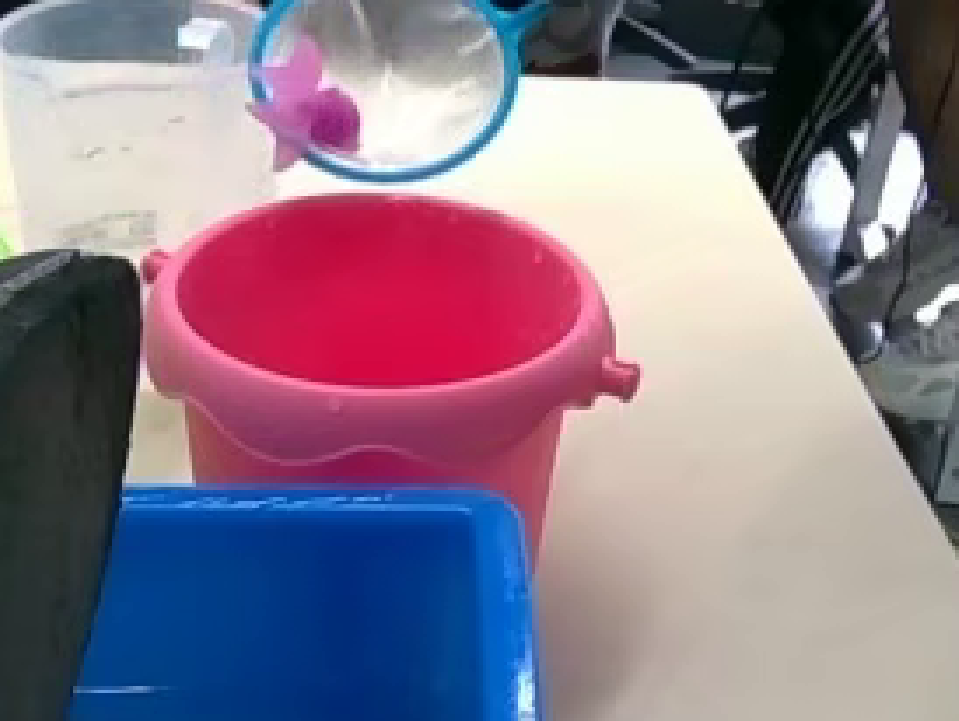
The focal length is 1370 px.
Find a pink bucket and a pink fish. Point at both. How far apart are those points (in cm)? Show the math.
Pink bucket: pixel (344, 341), depth ≈ 38.3 cm
Pink fish: pixel (313, 117), depth ≈ 42.4 cm
Offset across the image ≈ 7.2 cm
Depth offset = 42.4 − 38.3 = 4.1 cm
Distance = √(offset across the image² + depth offset²) = √(7.2² + 4.1²) = 8.3 cm
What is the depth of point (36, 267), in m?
0.083
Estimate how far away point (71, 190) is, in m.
0.427
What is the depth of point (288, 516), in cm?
27.5
